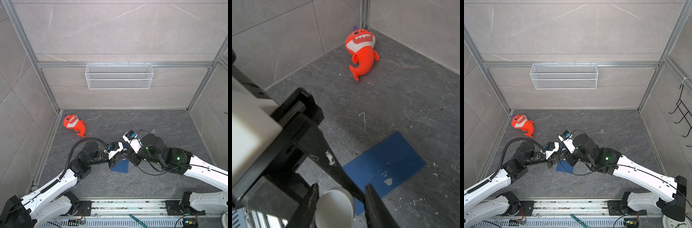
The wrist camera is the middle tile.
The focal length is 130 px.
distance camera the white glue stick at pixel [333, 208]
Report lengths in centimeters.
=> about 8.1 centimetres
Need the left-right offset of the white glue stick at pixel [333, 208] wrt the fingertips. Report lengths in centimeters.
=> left: 0.4 centimetres
